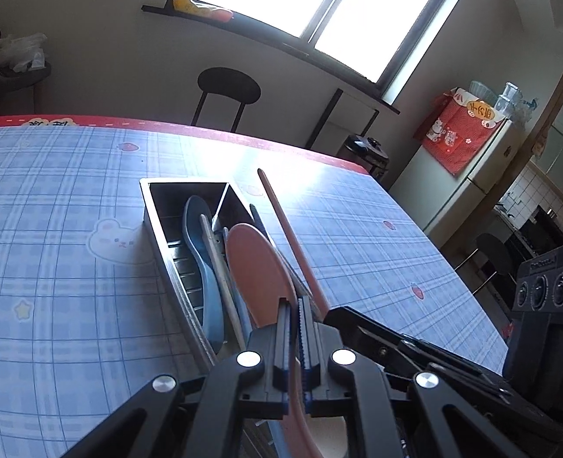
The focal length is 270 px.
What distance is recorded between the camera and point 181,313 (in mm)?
162

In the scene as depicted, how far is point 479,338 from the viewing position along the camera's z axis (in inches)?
12.96

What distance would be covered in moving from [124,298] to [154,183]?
0.329 ft

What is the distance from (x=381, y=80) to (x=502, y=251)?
1.25 metres

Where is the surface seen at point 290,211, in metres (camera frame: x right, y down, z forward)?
(0.012, -0.024, 0.353)

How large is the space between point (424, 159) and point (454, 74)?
73.3cm

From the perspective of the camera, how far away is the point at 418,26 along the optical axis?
1208mm

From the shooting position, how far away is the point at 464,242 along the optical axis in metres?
1.95

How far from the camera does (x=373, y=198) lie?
0.54 metres

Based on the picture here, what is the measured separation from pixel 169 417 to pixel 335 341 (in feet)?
0.20

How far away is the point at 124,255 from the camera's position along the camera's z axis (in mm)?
194

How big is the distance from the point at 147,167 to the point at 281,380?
29.9 centimetres

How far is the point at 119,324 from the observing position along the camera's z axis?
0.15m

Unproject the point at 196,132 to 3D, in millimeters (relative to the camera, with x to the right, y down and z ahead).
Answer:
(-143, -162, 414)

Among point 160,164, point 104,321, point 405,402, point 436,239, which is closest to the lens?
point 405,402

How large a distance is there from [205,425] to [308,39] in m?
1.49

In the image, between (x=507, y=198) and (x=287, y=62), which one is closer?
(x=287, y=62)

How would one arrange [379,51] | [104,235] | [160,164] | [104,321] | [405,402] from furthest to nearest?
1. [379,51]
2. [160,164]
3. [104,235]
4. [104,321]
5. [405,402]

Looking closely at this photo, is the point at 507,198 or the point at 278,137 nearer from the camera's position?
the point at 278,137

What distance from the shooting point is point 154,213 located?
0.19 m

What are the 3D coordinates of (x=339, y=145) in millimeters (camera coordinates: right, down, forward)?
(351, -518, 1577)

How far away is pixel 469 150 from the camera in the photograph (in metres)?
1.34

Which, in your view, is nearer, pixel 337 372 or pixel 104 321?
pixel 337 372
